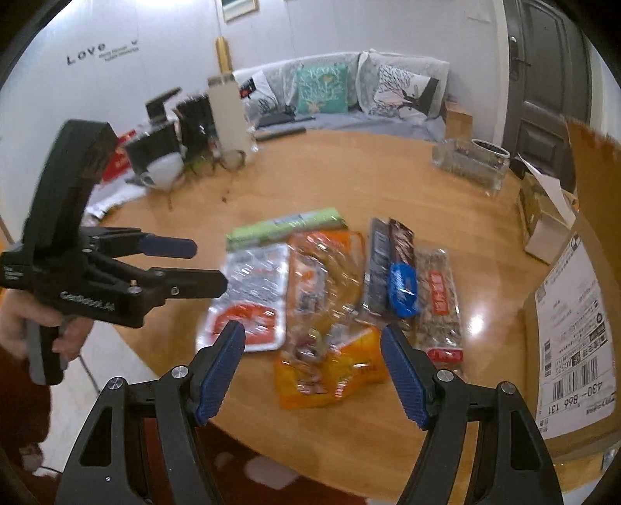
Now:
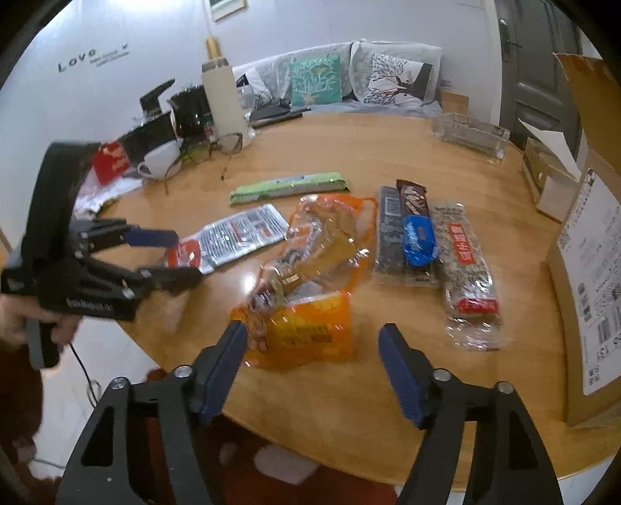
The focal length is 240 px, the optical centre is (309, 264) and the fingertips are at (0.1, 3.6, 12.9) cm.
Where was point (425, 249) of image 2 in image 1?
[407, 301]
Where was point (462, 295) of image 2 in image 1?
[431, 345]
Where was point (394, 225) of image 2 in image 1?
[383, 265]
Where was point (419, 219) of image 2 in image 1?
[407, 269]
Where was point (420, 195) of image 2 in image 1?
[410, 242]
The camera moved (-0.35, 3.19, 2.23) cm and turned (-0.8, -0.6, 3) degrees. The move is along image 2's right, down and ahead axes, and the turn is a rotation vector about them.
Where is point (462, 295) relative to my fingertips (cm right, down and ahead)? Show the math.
Match in image 1: (431, 345)
Lens distortion: too large to triangulate
Depth ≈ 12.8 cm
Right of the camera ≈ 9.6 cm
Down from the camera ≈ 1.9 cm
From the fingertips = (right, down, depth) - fingertips = (9.6, 1.9, 12.8) - (0.1, 3.6, 12.9) = (9.5, -1.7, -0.1) cm
Is that point where the fingertips would close? no
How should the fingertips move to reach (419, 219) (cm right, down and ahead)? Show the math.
Match in image 1: (407, 269)
Lens distortion: too large to triangulate
Depth ≈ 16.4 cm
Right of the camera ≈ 8.3 cm
Down from the camera ≈ -3.4 cm
From the fingertips = (right, down, depth) - fingertips = (8.3, -3.4, 16.4) - (0.1, 3.6, 12.9) = (8.2, -7.0, 3.5) cm
Is that point where the fingertips would close? no
